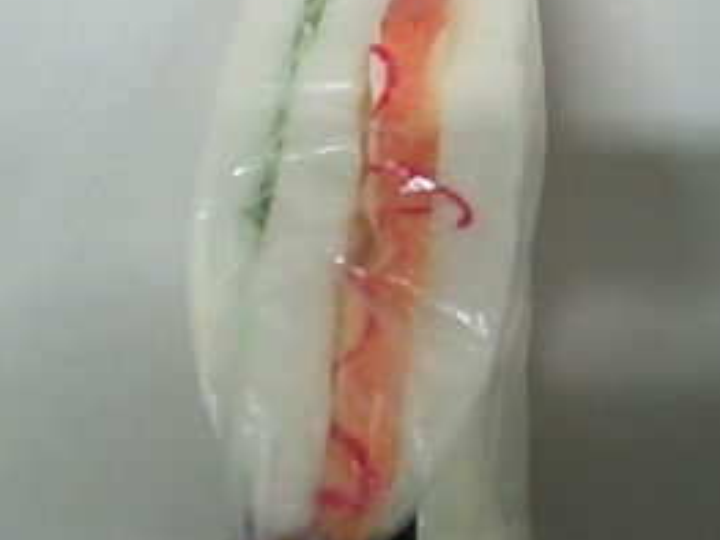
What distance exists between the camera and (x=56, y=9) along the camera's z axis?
236 millimetres

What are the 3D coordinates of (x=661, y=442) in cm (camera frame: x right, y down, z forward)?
(6.7, 3.8, 23.6)

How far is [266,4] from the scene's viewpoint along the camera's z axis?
0.17m

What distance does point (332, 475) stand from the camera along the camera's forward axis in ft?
0.42

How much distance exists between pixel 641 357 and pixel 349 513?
0.12 m

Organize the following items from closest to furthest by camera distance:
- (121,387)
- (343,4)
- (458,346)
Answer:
(458,346) → (343,4) → (121,387)

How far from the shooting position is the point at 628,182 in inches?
8.70

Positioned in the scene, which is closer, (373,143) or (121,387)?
(373,143)

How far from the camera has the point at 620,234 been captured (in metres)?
0.23

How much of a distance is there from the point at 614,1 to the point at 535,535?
122mm

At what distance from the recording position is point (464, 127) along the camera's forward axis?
145 millimetres

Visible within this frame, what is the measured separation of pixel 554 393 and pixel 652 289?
1.27 inches

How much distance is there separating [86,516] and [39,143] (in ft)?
0.31

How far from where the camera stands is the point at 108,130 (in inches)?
9.54

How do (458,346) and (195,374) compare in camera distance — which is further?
(195,374)

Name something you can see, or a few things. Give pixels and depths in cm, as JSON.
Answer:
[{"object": "sandwich", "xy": [373, 209], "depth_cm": 14.0}]

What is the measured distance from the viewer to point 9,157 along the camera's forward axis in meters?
0.25

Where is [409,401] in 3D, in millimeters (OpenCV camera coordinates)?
(6, 16, 131)
